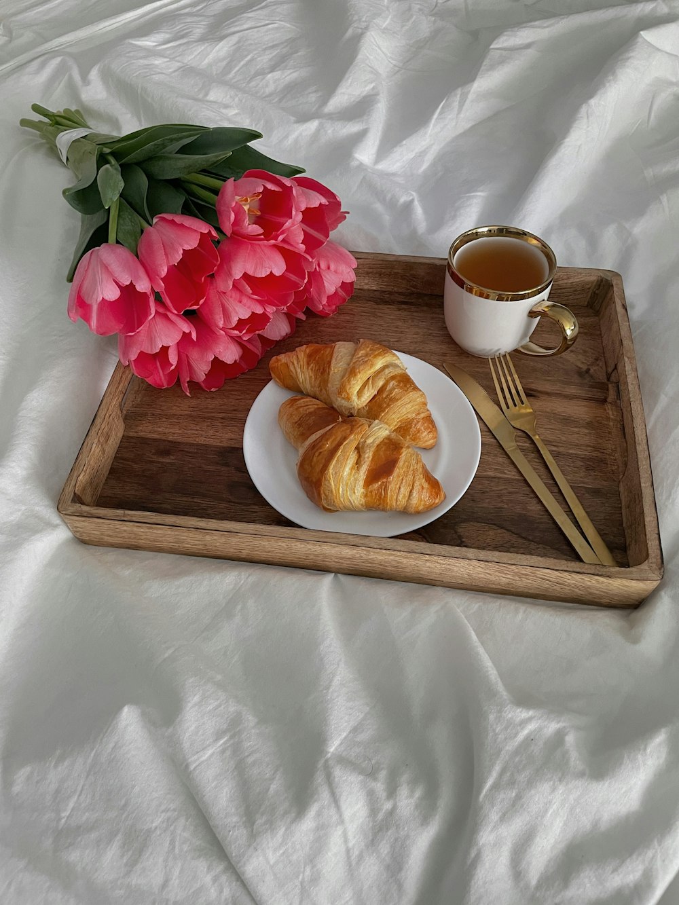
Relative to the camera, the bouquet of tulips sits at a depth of 78.0 centimeters.
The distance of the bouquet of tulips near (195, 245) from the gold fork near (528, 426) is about 29.2 centimeters.
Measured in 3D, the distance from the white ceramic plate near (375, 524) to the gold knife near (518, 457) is 13.0 centimeters.
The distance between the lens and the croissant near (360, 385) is 83.9 centimeters.
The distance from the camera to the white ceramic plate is 80.0 centimeters.
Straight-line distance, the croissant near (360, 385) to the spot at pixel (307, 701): 24.2 centimeters.
